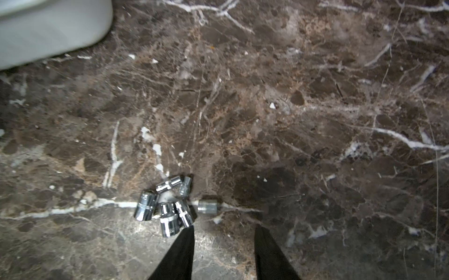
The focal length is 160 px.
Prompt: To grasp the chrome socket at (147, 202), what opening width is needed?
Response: approximately 17 mm

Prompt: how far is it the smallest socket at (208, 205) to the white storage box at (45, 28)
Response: approximately 226 mm

